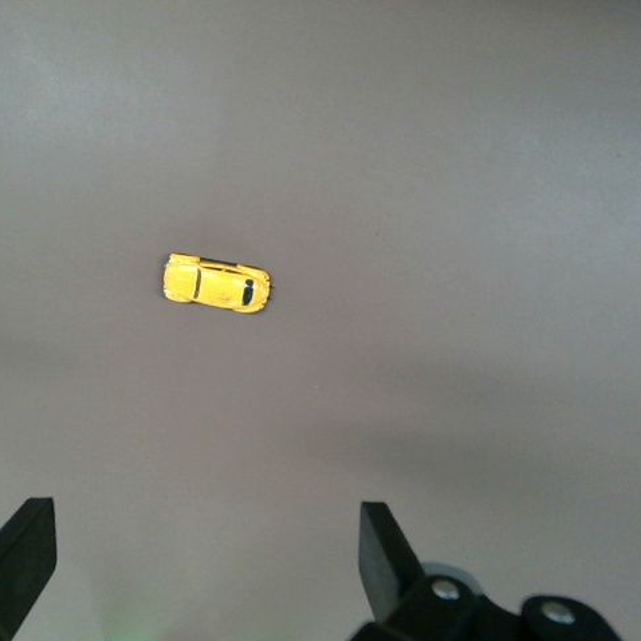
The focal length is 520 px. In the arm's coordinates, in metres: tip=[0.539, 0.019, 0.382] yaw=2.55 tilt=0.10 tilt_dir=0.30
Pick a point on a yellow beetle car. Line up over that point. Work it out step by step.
Yellow beetle car: pixel (203, 280)
Where the gripper would land: (254, 313)
Gap right in the image ≈ -0.048 m
Gap up in the image ≈ 0.035 m
Image right, in the arm's axes = (cos(yaw), sin(yaw)) = (cos(2.55), sin(2.55)) = (-0.830, 0.558)
Image up, in the arm's axes = (-sin(yaw), cos(yaw)) = (-0.558, -0.830)
Move = gap right × image right + gap up × image up = -0.048 × (-0.830, 0.558) + 0.035 × (-0.558, -0.830) = (0.020, -0.056) m
Goal = tip + move = (0.539, 0.019) + (0.020, -0.056) = (0.559, -0.037) m
Distance to move = √(0.020² + (-0.056)²) = 0.059 m
Lined up already (within 0.02 m)? 0.059 ≥ 0.02, so no
